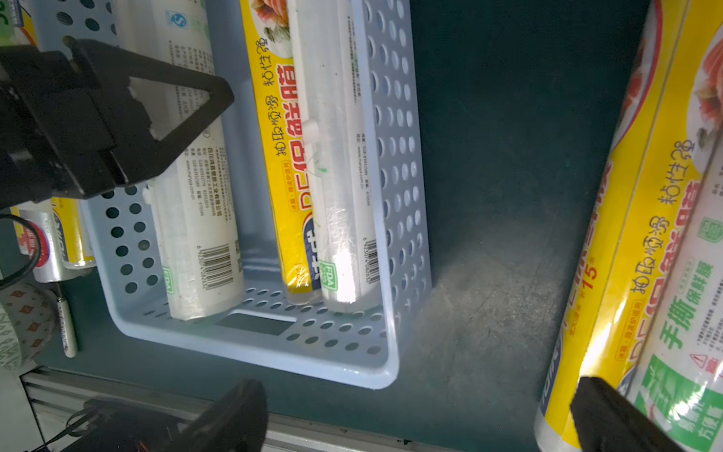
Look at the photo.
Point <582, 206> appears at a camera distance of eighteen centimetres.
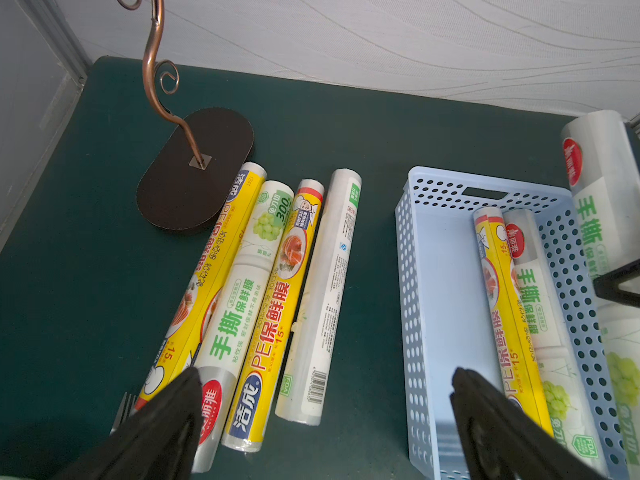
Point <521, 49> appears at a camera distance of forty-nine centimetres.
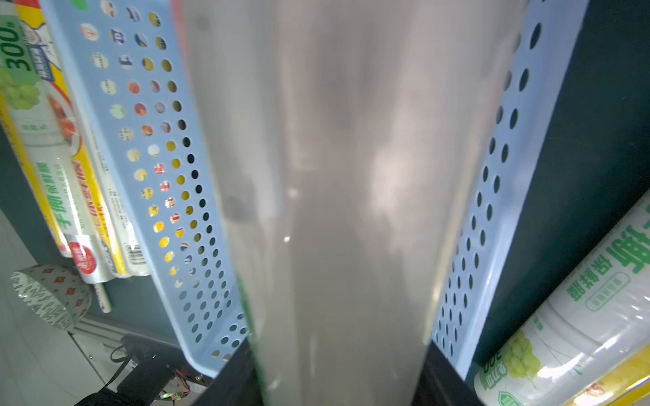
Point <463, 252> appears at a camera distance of sixteen centimetres.
